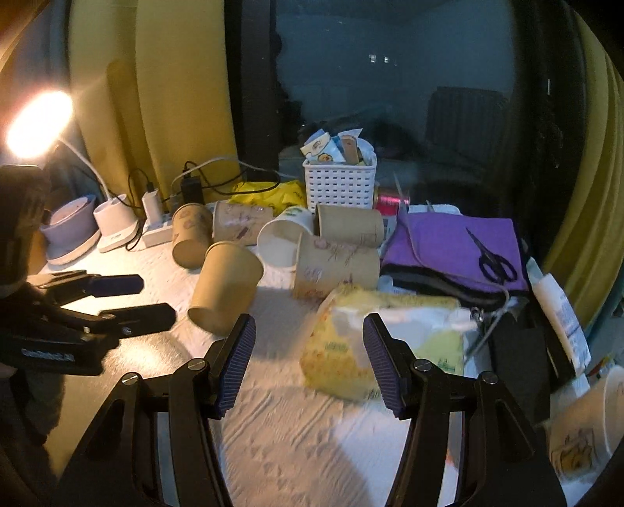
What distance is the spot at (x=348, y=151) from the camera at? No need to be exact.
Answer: That's 0.32 m.
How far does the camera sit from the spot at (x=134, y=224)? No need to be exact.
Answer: Roughly 0.40 m from the viewpoint.
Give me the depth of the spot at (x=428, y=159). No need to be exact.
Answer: Roughly 0.51 m.
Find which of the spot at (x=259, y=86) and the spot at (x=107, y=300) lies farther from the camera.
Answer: It's the spot at (x=259, y=86).
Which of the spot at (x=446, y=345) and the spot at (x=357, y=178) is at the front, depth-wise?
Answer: Should be the spot at (x=446, y=345).
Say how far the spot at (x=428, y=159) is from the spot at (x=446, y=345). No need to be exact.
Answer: It's about 0.52 m.
